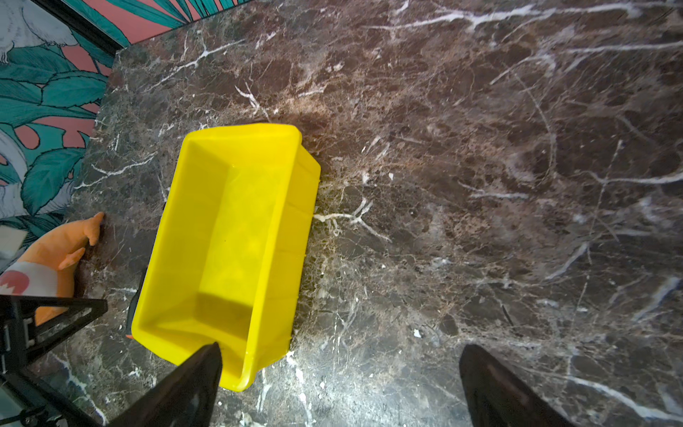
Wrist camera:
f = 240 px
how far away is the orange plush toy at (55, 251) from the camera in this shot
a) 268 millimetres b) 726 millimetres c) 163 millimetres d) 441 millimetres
d)
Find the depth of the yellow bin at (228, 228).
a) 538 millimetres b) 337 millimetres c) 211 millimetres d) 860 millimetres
b)
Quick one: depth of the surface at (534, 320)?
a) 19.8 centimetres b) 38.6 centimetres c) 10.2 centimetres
a)
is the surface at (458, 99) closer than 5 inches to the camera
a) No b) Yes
a)
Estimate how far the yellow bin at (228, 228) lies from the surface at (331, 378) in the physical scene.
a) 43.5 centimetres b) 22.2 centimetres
b)
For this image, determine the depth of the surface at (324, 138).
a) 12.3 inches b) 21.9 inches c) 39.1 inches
a)
